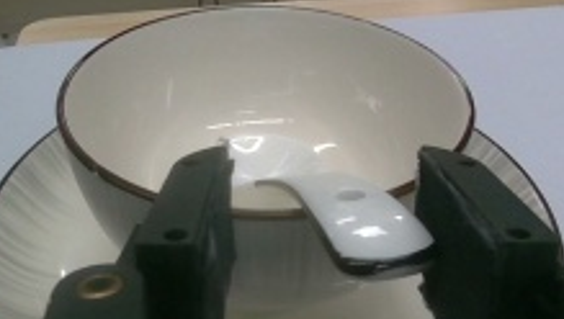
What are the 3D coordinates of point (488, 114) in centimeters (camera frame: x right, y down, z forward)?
(10.6, -2.3, 29.1)

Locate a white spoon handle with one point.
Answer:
[354,222]

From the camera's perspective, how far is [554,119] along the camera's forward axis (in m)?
0.288

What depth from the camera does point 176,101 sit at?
19.7 cm

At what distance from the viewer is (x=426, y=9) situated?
0.460 meters

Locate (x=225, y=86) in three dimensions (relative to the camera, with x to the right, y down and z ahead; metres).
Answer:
(-0.021, -0.027, 0.207)

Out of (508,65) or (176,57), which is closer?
(176,57)

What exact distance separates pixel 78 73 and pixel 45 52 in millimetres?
191

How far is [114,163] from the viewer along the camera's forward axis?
17.1 centimetres

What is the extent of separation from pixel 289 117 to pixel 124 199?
93mm

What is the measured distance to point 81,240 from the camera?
0.191 m

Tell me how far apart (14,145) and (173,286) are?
0.713 ft

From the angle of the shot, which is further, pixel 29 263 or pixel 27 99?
pixel 27 99

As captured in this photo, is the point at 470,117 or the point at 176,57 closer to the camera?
the point at 470,117

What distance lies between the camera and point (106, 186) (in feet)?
0.433

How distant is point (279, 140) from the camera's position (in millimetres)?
207

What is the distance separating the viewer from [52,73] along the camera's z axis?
31.3cm

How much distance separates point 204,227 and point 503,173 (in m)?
0.154
